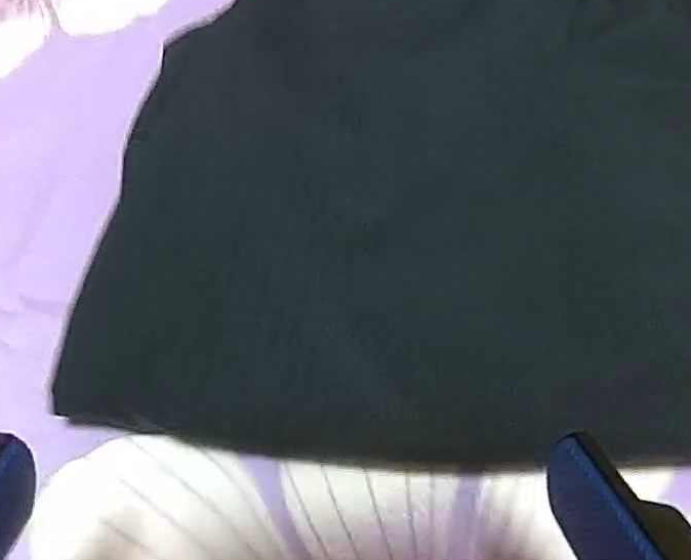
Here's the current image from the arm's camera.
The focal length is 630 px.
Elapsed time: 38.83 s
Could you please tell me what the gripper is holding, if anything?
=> Nothing that can be seen.
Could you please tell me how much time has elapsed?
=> The elapsed time is 38.83 seconds.
Please tell me the depth of the dark navy garment at [575, 182] as seen from the camera. No need to be exact.
=> 21 centimetres.
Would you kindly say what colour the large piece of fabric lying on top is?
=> It is a very dark colour, close to black with a slight blue-green tint.
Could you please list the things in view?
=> Dark cloth item, purple floral fabric, gripper fingers.
